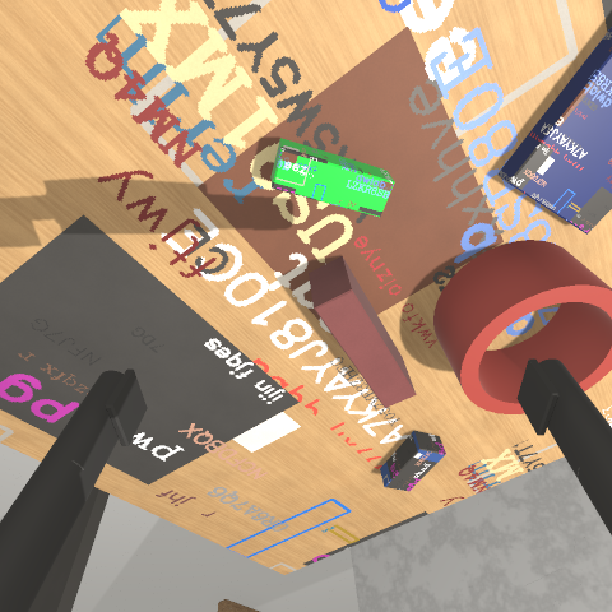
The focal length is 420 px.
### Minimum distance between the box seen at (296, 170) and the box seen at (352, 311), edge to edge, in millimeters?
33 millimetres

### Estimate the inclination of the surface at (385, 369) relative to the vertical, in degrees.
90°

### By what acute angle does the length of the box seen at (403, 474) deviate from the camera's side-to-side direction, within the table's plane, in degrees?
66°

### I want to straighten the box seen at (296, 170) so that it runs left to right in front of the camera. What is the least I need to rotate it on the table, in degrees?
16°

